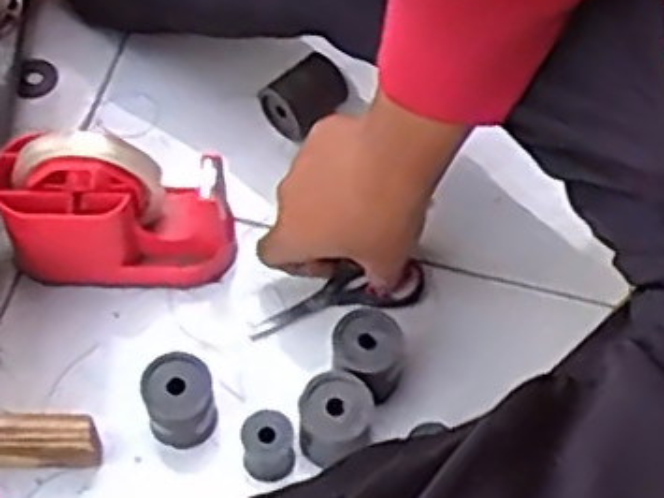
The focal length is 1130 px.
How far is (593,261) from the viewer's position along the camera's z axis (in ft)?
2.488

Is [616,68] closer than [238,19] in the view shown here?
Yes

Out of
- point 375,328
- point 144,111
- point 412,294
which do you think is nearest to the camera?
point 375,328

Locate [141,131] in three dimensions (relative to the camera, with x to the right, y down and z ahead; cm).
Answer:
(-14.0, -8.6, 81.9)

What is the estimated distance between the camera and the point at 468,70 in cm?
51.9

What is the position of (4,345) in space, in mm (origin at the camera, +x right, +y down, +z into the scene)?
(-214, 63, 724)

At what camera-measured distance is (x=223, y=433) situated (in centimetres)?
70.7

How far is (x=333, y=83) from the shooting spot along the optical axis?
0.808 meters

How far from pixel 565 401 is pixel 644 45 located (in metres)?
0.196

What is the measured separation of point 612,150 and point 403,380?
0.942 feet

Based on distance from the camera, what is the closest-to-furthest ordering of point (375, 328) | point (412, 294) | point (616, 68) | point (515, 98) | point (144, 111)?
point (616, 68)
point (515, 98)
point (375, 328)
point (412, 294)
point (144, 111)

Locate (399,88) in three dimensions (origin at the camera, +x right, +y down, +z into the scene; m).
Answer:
(0.033, -0.078, 0.557)

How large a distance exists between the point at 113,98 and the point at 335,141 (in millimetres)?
241

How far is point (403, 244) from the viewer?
25.25 inches

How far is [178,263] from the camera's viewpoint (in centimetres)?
72.5

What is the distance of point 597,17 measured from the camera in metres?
0.503

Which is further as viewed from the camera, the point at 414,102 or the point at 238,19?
the point at 238,19

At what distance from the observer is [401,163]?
1.955 feet

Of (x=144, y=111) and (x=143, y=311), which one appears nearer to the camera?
(x=143, y=311)

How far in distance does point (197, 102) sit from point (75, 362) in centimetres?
21.9

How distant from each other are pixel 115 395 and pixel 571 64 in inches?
14.45

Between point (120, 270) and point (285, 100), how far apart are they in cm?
17.7

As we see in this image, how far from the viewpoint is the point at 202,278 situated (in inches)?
29.17
